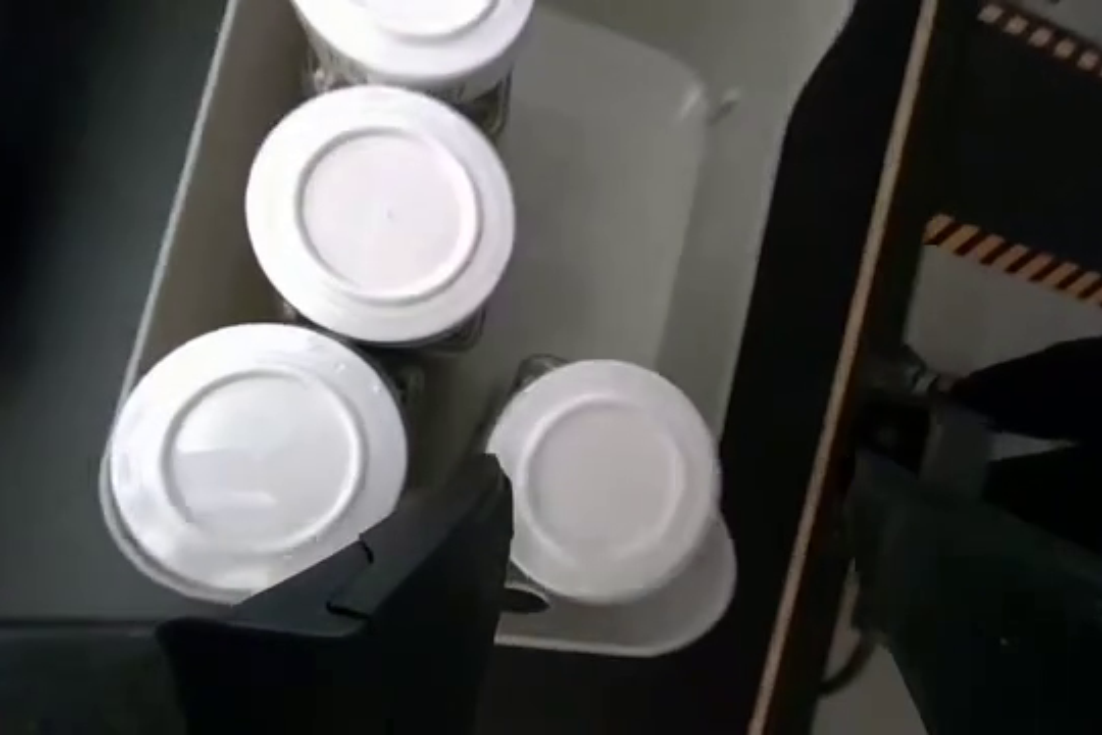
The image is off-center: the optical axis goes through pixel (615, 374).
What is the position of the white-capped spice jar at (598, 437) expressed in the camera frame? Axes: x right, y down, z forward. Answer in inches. (-0.1, 0.4, 4.6)
